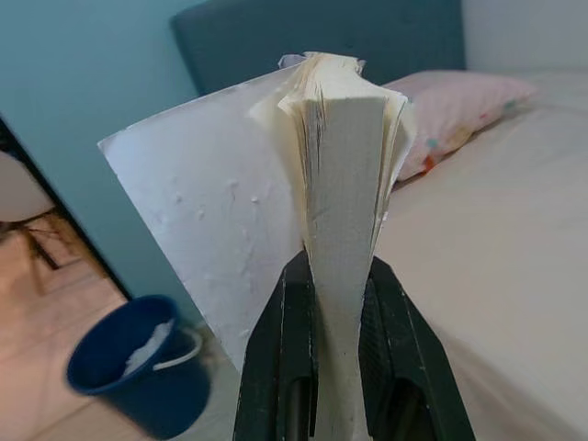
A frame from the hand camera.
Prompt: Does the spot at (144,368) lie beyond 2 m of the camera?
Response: No

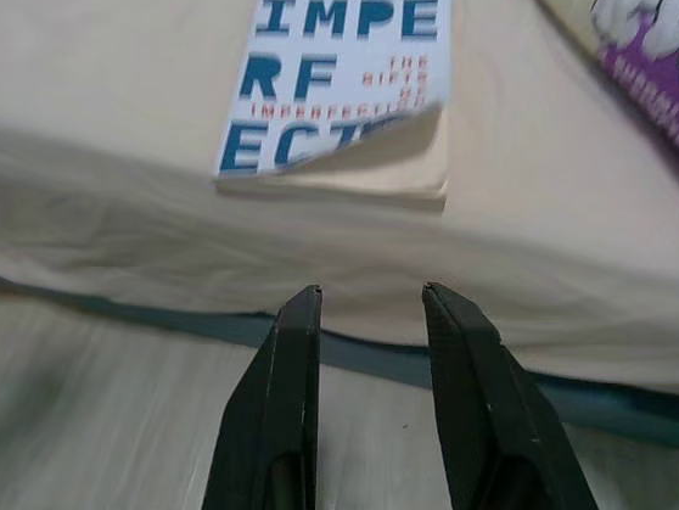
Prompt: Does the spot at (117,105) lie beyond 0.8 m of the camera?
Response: No

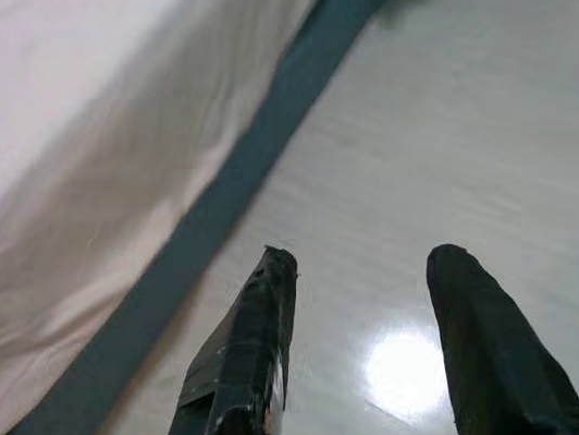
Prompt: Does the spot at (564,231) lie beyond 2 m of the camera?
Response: No

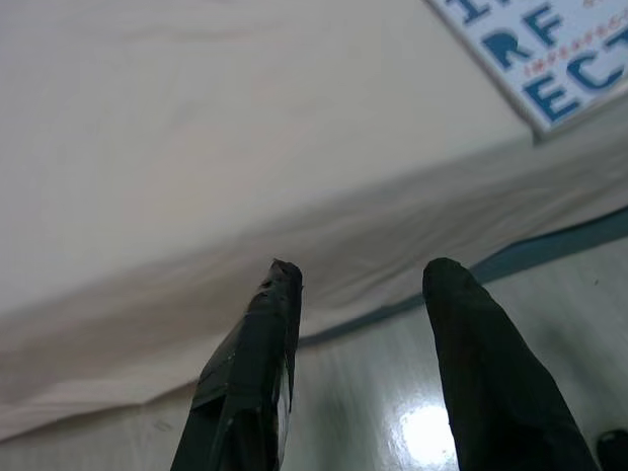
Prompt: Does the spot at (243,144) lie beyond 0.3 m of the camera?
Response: Yes

